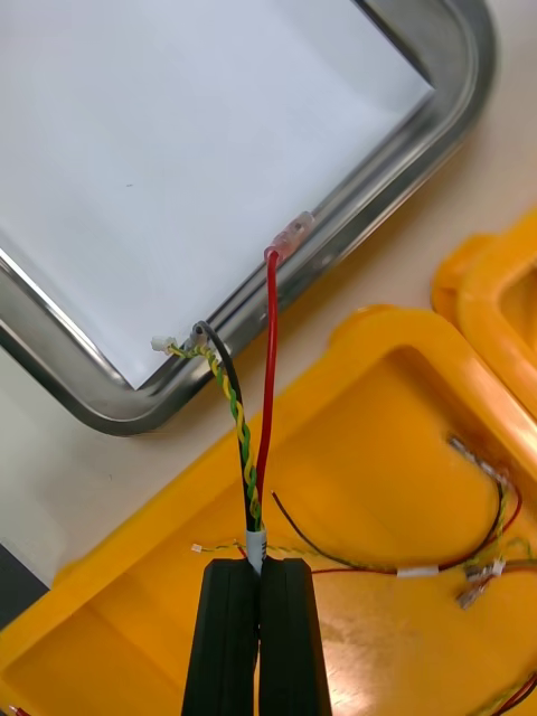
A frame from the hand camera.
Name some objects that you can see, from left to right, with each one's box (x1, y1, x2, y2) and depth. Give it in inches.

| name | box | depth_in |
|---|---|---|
| metal tray | [0, 0, 496, 435] | 7.0 |
| yellow plastic bin | [0, 308, 537, 716] | 9.8 |
| white paper sheet | [0, 0, 431, 387] | 8.7 |
| yellow plastic bin | [432, 210, 537, 418] | 6.3 |

